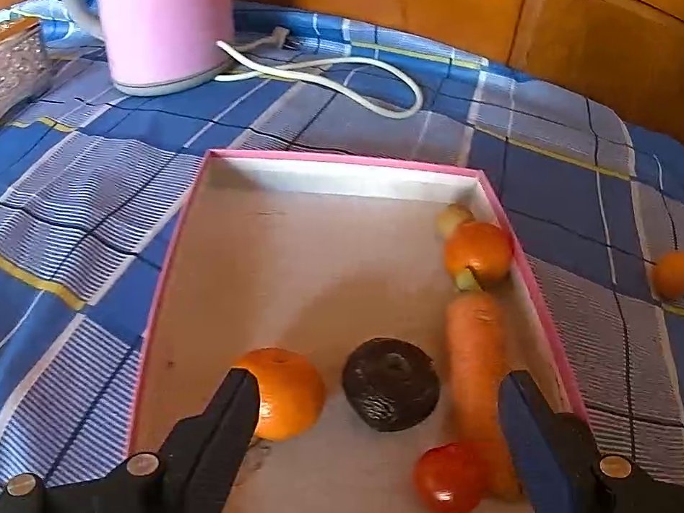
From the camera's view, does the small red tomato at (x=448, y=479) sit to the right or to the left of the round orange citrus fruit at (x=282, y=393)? Right.
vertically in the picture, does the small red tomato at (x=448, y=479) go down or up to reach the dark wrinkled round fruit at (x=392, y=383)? Up.
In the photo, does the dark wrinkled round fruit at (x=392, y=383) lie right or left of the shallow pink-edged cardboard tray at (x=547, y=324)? Left.
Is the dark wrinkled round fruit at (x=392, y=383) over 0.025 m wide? Yep.
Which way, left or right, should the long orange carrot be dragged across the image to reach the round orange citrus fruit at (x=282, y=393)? Left.
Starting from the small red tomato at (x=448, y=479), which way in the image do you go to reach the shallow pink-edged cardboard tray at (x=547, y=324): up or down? Up.
